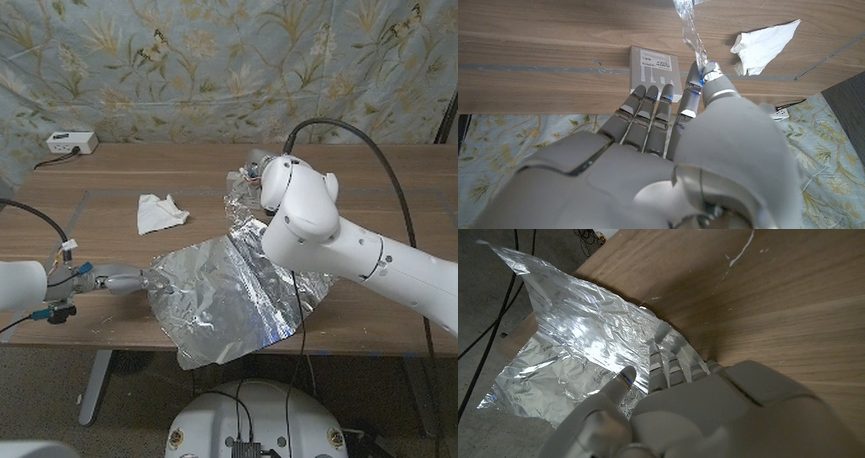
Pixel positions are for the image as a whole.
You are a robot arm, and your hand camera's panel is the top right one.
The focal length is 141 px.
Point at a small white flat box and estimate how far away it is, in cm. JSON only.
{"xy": [656, 70], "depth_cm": 29.6}
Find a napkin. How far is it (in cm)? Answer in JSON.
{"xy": [766, 44], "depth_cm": 31.2}
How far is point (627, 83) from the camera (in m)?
0.416
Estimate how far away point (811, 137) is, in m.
0.656
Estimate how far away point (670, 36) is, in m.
0.288
